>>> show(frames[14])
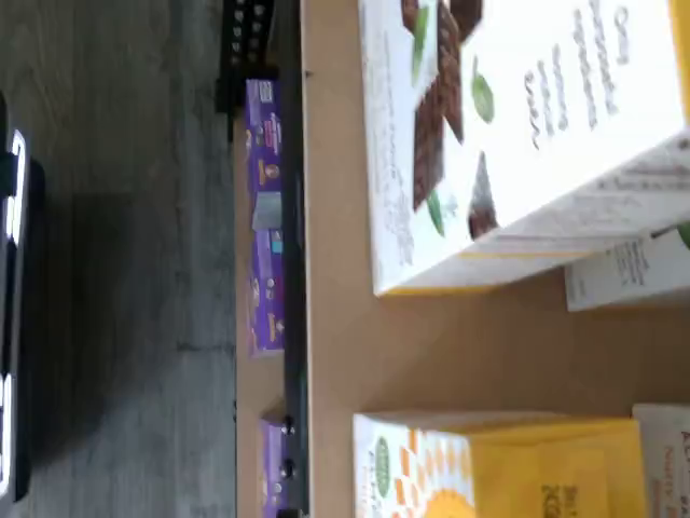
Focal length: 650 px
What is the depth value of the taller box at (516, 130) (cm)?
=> 15.2
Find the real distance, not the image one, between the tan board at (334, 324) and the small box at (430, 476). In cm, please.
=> 11.7
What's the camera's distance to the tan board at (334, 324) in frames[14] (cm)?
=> 28.2
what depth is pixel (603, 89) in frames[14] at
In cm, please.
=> 12.0
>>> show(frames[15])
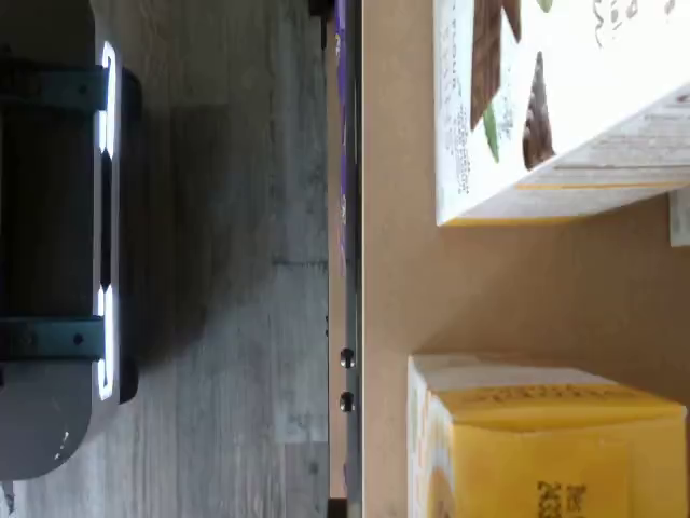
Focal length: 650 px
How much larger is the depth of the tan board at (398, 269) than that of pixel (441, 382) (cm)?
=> 7.7
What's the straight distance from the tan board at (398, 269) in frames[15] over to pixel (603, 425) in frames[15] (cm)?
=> 13.8
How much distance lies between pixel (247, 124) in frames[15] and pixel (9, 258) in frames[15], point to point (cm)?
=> 45.5
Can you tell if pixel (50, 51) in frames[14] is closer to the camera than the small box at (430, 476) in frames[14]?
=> No.
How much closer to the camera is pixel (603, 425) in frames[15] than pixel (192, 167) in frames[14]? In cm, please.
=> 89.7
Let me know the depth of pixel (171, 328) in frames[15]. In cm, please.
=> 96.4
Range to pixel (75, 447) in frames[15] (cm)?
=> 62.8
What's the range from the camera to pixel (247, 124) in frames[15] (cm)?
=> 98.6
